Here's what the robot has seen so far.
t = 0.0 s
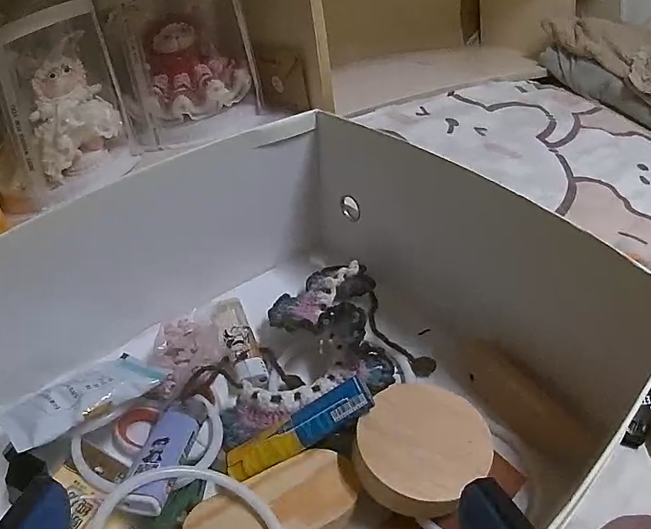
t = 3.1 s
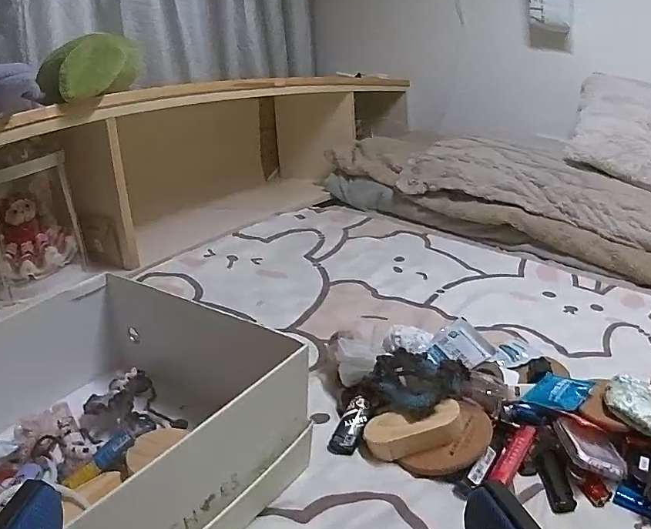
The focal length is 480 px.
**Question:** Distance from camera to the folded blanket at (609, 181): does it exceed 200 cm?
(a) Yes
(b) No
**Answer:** b

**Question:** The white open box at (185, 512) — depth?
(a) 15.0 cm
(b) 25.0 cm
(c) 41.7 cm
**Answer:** b

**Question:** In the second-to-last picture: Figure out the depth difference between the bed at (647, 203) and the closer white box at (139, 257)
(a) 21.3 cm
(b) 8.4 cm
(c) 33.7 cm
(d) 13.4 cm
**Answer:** a

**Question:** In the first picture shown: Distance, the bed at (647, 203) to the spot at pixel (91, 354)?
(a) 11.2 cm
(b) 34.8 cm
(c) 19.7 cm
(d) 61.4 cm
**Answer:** d

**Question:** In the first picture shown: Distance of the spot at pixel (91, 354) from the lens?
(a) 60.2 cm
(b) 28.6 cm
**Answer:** b

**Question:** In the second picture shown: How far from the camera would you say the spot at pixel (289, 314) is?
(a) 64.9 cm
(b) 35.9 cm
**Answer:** a

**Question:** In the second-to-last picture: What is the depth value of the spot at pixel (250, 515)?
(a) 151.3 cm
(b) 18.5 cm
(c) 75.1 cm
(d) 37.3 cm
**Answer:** b

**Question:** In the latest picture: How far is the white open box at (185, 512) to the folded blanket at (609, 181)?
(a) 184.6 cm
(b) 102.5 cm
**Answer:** b

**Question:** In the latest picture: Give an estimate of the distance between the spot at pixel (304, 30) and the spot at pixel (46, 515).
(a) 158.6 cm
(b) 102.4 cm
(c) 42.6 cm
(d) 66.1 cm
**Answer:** a

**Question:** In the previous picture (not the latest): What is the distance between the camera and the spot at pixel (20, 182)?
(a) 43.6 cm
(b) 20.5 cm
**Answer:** a

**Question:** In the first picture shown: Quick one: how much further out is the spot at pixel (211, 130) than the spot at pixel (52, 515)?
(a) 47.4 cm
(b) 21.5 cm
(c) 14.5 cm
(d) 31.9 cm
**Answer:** a

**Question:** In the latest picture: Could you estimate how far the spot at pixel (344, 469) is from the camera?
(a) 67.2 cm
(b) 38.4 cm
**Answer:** b

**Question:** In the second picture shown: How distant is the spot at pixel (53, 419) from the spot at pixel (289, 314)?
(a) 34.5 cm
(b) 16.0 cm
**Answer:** a

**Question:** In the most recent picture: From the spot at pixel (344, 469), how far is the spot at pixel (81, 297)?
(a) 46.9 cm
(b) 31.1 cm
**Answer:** b

